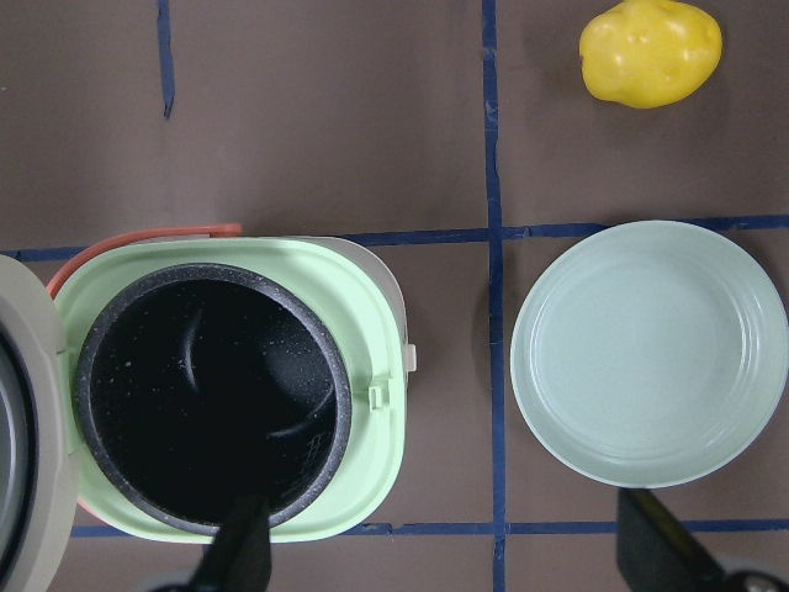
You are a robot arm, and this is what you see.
Quick one: depth of the cooker at (234, 395) in cm?
=> Roughly 38.6 cm.
How far to the side of the end effector does the cooker at (234, 395) lie in cm?
=> Left 12.2 cm.
